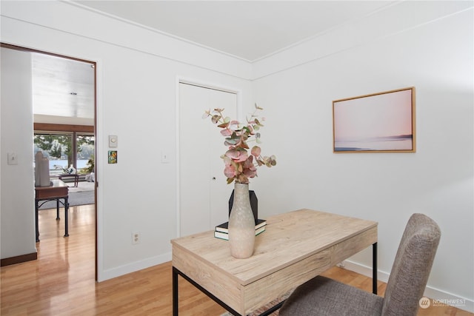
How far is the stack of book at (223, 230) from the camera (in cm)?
140.4
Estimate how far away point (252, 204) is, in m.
1.481
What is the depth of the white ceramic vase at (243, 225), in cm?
110.1
